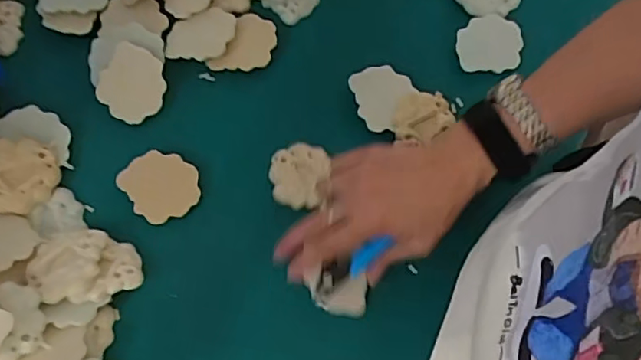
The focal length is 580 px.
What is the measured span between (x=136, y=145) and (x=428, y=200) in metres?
0.25

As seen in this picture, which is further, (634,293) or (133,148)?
(133,148)

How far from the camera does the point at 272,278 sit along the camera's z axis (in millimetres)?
477

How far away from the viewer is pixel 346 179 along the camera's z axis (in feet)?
1.50

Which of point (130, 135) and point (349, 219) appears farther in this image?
point (130, 135)

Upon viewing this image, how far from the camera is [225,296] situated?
1.535 ft

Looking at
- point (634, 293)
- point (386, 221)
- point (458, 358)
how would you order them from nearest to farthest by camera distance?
point (634, 293)
point (458, 358)
point (386, 221)

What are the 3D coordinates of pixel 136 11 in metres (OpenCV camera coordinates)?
(-0.166, -0.153, 0.528)

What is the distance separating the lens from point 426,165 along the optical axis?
42.4 cm

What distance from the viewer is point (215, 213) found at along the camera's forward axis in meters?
0.49

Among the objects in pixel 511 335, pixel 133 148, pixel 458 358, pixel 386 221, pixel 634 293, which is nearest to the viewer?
pixel 634 293

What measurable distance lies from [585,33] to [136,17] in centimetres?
37.3

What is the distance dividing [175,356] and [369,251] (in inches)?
6.67

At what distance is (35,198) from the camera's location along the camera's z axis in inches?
18.48

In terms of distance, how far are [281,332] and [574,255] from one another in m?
0.27

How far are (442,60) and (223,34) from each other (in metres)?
0.20

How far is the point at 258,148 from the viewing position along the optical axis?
1.657 feet

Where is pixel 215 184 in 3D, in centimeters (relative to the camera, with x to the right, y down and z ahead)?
(-8.9, 0.4, 49.4)

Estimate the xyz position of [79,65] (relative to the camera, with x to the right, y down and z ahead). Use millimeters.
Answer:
(-211, -100, 509)

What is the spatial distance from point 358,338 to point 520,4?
0.35m

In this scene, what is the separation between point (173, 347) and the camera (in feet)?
1.48

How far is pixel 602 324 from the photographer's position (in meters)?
0.20

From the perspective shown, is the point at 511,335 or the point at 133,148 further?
the point at 133,148
